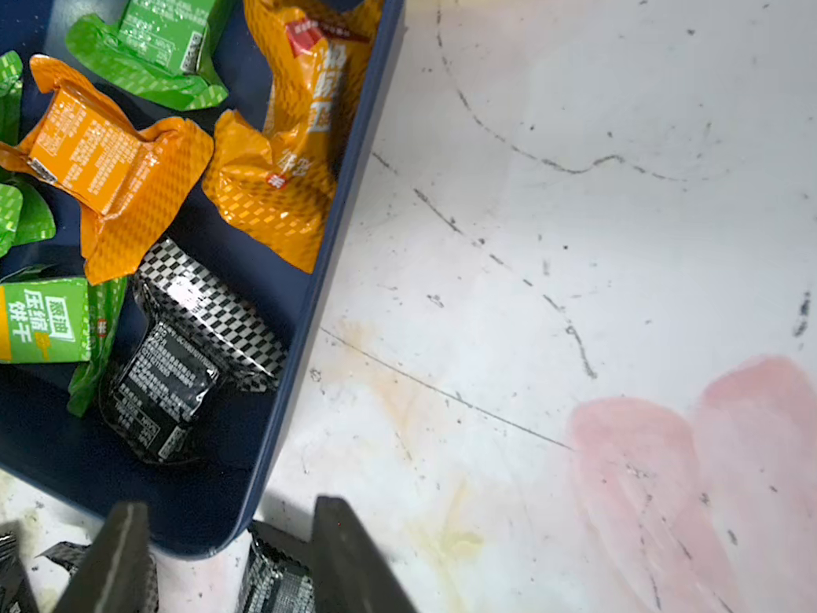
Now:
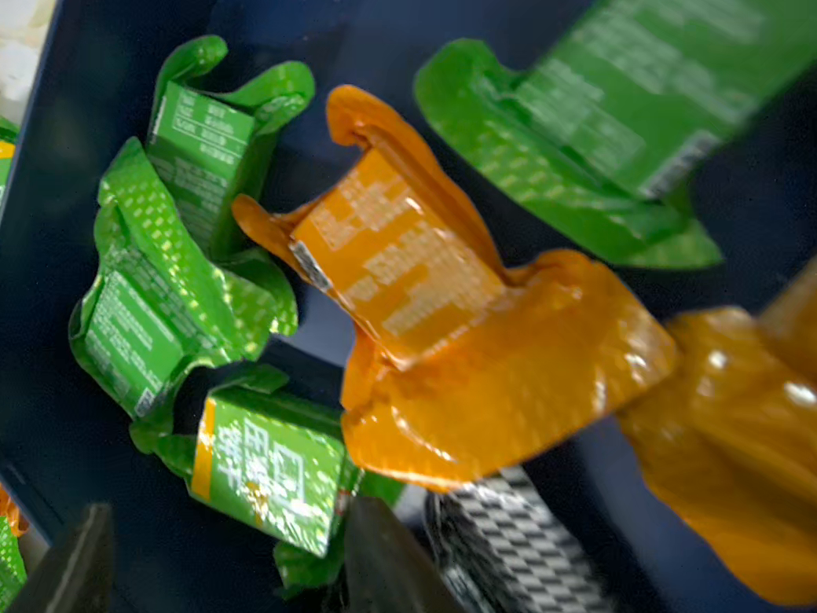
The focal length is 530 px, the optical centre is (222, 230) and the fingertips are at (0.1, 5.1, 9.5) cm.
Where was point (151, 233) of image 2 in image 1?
out of view
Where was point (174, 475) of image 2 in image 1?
out of view
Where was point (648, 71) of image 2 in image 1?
[166, 10]
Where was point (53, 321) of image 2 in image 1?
out of view
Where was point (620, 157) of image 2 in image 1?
[167, 54]
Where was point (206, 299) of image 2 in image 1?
out of view
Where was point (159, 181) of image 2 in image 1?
out of view
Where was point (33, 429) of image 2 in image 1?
out of view
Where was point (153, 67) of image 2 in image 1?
out of view
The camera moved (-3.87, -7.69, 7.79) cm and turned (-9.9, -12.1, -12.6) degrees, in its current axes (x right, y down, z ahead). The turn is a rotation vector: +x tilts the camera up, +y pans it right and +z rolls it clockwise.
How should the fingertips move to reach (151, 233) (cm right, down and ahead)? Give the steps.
In image 1: out of view, so can't triangulate
Estimated depth ≈ 14.9 cm
Right of the camera = (x − centre x) × depth ÷ focal length = (151 − 222) × 14.9 ÷ 530 = -2.0 cm
Down from the camera = (y − centre y) × depth ÷ focal length = (233 − 230) × 14.9 ÷ 530 = 0.1 cm
From the fingertips = (right, down, depth) − fingertips = (-2.0, 0.1, 14.9) − (0.1, 5.1, 9.5) = (-2.1, -5.0, 5.4) cm
Between the fingers? no
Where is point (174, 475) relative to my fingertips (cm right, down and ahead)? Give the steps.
In image 1: out of view, so can't triangulate
Estimated depth ≈ 16.5 cm
Right of the camera ≈ -1.5 cm
Down from the camera ≈ 7.1 cm
From the fingertips = (right, down, depth) − fingertips = (-1.5, 7.1, 16.5) − (0.1, 5.1, 9.5) = (-1.6, 2.0, 7.0) cm
Between the fingers? no
